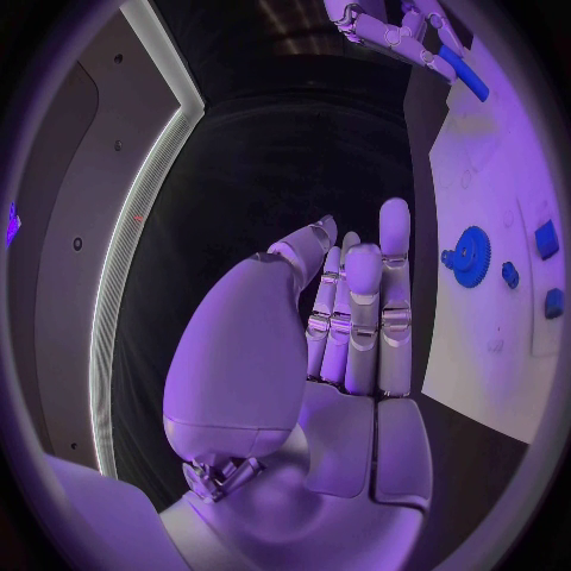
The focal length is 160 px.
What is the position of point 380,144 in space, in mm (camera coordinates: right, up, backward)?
(464, 575, -619)

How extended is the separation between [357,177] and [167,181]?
1389 millimetres

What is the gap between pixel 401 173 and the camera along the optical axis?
570 mm

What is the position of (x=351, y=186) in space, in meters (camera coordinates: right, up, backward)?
(0.273, 0.347, -0.616)

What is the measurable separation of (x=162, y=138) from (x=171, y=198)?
1.717 feet

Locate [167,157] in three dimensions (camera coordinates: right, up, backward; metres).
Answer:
(-1.021, 0.878, -0.979)

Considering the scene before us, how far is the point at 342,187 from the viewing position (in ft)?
2.050

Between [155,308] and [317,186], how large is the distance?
3.397ft

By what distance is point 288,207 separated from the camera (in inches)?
26.37

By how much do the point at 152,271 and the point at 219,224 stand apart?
56.6 cm

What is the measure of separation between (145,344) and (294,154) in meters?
1.233

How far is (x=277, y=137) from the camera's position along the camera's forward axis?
0.774 metres

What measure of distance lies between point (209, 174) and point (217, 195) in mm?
198

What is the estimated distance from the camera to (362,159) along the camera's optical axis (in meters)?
0.626

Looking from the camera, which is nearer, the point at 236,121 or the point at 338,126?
the point at 338,126

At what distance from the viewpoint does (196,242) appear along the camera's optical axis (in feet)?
2.535

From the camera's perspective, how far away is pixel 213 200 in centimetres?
80.0

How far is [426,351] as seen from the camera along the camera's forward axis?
0.656ft

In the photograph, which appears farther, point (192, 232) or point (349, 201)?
point (192, 232)

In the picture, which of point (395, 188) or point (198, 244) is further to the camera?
point (198, 244)

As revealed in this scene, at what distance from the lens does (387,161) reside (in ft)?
1.954
